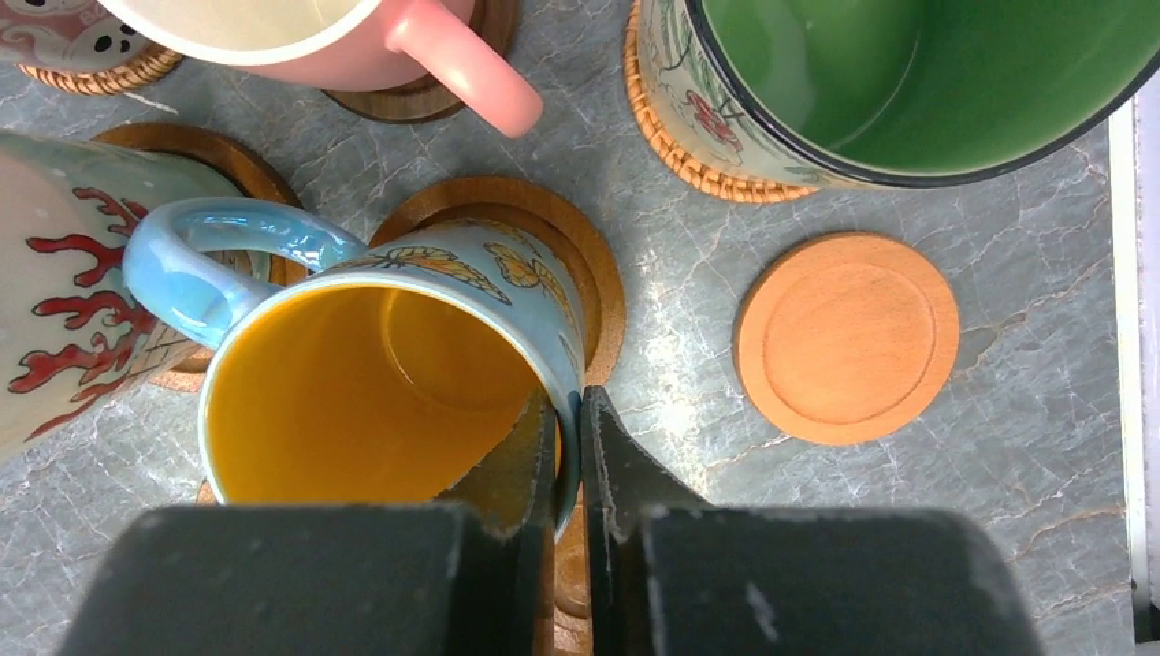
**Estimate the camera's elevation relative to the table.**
Around 24.1 cm.

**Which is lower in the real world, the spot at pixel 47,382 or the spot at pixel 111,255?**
The spot at pixel 111,255.

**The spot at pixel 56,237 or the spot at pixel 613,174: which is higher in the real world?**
The spot at pixel 56,237.

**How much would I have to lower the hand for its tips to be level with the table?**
Around 10.1 cm.

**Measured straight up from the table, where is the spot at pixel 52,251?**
Around 11.0 cm.

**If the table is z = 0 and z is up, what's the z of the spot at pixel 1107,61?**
Around 11.0 cm.

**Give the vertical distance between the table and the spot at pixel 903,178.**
Around 11.7 cm.

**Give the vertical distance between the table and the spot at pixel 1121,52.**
Around 11.3 cm.

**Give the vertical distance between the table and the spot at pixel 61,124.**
Around 0.0 cm.

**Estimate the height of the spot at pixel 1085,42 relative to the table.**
Around 10.2 cm.

